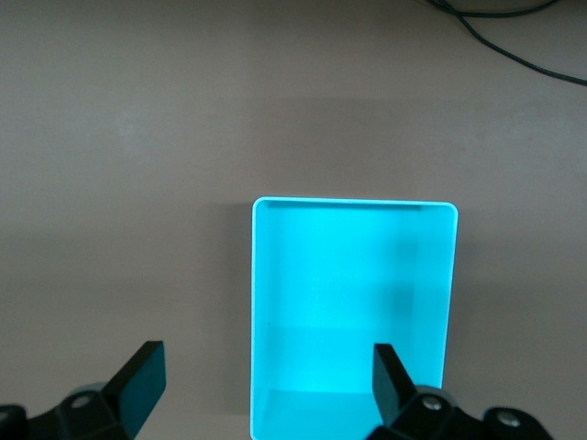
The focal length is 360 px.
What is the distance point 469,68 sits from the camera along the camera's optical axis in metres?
0.49

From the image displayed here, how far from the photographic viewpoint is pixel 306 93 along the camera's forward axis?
1.633ft

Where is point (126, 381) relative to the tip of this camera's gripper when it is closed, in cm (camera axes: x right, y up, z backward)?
(-4.6, 0.6, 4.7)

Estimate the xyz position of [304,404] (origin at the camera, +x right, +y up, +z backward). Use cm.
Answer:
(1.2, -27.1, -52.1)

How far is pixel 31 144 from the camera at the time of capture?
20.11 inches

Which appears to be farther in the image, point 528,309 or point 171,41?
point 528,309

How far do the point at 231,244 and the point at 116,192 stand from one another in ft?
0.61

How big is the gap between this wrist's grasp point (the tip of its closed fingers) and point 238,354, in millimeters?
417

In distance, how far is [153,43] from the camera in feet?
1.61

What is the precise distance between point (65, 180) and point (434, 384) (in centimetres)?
58.5

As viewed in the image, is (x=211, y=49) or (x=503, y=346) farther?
(x=503, y=346)

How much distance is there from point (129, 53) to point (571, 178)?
65.5 cm

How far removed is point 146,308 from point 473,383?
1.700ft

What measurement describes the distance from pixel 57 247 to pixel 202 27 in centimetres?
38.7

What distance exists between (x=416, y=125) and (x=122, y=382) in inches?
19.13

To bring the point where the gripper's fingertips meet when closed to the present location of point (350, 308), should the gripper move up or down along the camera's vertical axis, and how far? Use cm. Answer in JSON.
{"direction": "down", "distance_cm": 7.1}

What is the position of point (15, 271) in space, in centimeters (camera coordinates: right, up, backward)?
(-42.7, -7.7, -53.4)

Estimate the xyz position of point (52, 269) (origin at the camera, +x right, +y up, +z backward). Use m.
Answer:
(-0.369, -0.074, -0.534)

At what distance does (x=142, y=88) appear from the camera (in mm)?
500

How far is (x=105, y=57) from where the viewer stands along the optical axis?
0.49 metres

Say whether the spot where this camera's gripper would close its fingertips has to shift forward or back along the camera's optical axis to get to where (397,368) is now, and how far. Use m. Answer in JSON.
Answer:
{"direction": "back", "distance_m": 0.039}

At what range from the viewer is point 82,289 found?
0.54m

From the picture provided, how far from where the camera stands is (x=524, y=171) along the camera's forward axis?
507 millimetres

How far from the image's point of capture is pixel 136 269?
532 mm
